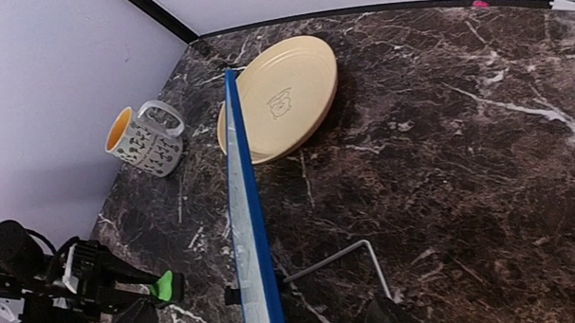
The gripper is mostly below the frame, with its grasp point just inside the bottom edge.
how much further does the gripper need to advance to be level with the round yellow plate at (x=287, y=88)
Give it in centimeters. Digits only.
38.1
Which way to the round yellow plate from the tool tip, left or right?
right
